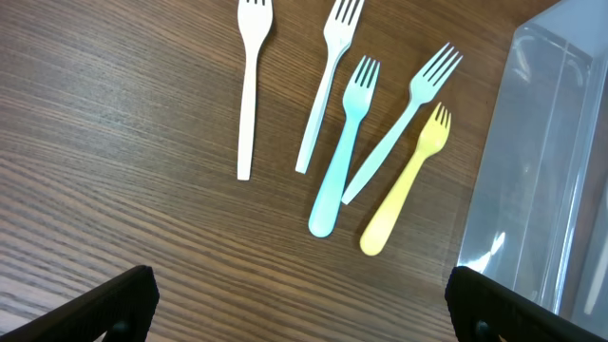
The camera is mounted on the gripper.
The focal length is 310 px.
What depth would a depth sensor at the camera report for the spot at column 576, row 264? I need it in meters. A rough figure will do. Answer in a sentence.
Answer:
It's 0.33 m away.
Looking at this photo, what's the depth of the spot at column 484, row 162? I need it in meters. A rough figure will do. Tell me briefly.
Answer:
Roughly 0.31 m from the viewpoint.
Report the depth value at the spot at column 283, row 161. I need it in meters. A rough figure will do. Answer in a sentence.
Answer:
Its depth is about 0.26 m.
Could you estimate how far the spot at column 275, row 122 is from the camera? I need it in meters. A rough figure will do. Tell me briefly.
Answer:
Somewhere near 0.26 m.
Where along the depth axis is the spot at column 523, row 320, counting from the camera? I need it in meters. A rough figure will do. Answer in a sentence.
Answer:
Its depth is about 0.06 m.
